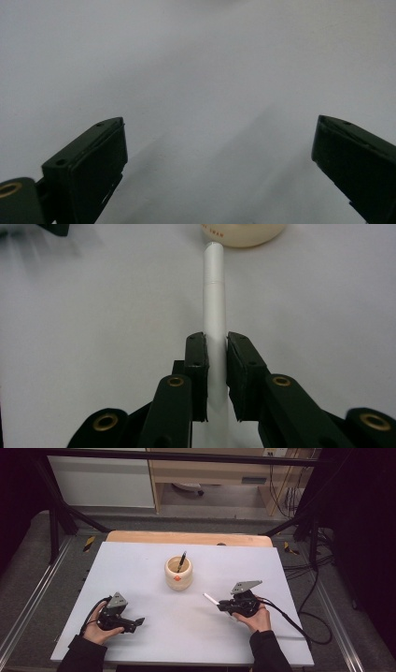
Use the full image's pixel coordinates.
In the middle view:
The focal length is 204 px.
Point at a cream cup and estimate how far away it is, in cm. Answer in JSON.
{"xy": [242, 235], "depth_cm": 20.5}
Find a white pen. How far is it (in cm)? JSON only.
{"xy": [214, 294], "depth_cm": 9.8}
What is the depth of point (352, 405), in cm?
13.8
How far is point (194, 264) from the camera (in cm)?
22.6
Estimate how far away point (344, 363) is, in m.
0.15
